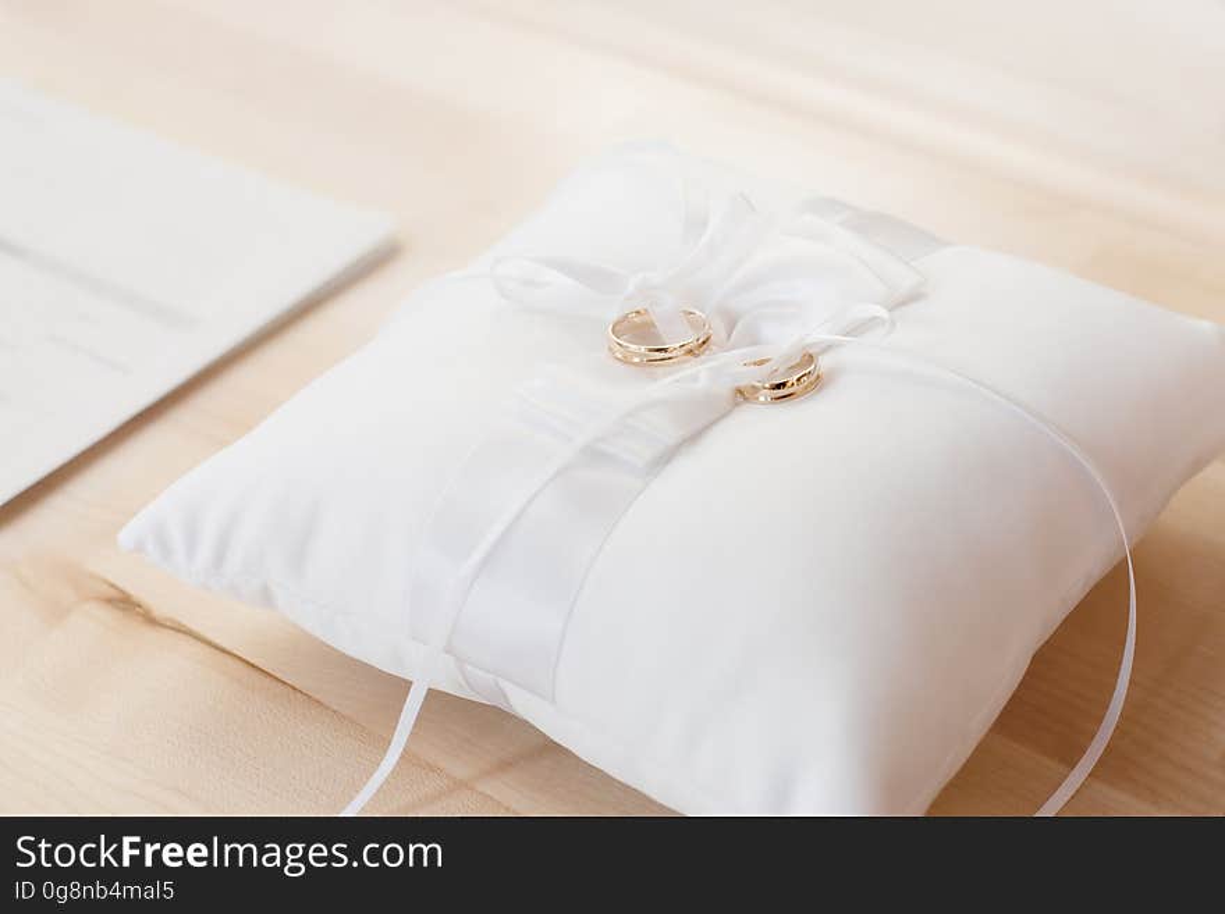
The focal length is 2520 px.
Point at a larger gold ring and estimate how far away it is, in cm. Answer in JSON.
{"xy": [646, 338], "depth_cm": 53.1}
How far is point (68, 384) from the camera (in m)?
0.66
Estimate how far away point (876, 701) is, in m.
0.46
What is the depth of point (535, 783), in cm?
52.0
